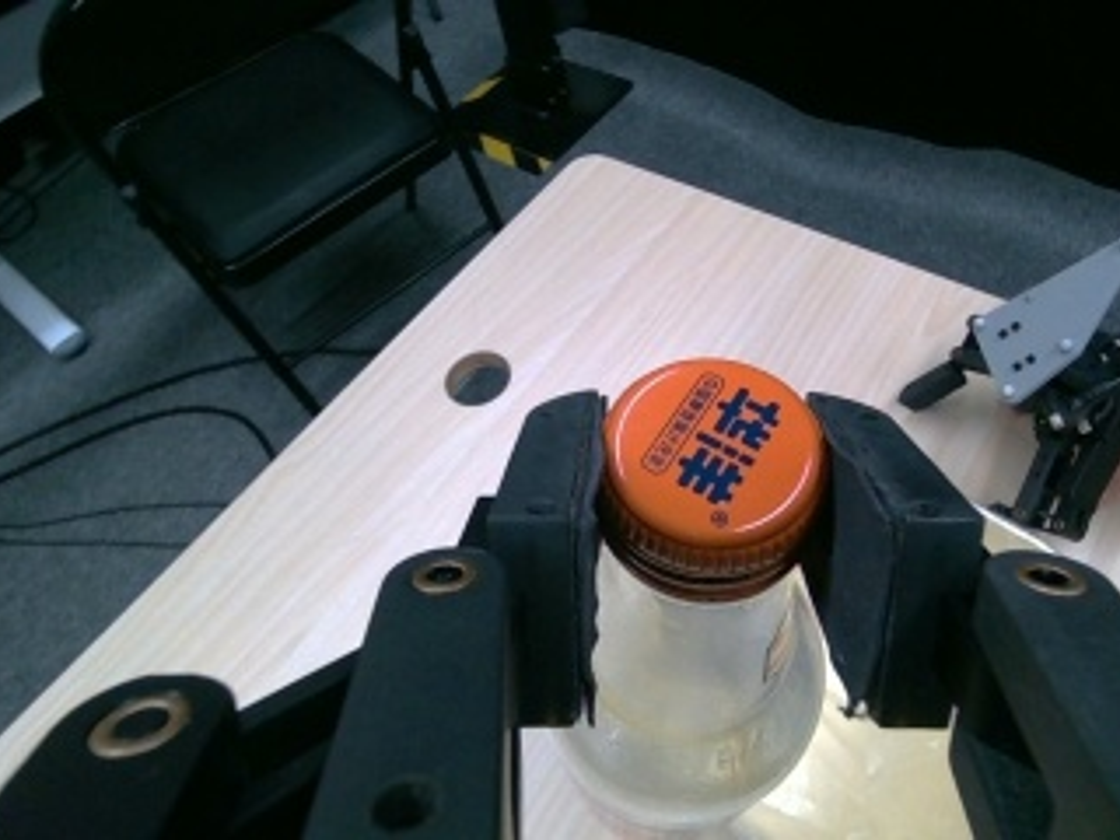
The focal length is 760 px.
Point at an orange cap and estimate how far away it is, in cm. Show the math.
Position in the image: (715, 449)
Endpoints: (708, 597), (719, 359)
Apparent size = sqrt((719 - 708)^2 + (597 - 359)^2) = 238 px
True size ≈ 3.1 cm
Distance = focal length * true size / apparent size = 760 * 3.1 / 238 = 9.9 cm
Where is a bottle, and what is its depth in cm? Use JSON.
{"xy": [708, 656], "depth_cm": 11.3}
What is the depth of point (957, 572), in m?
0.075
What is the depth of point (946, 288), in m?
0.559
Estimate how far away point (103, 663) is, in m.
0.474
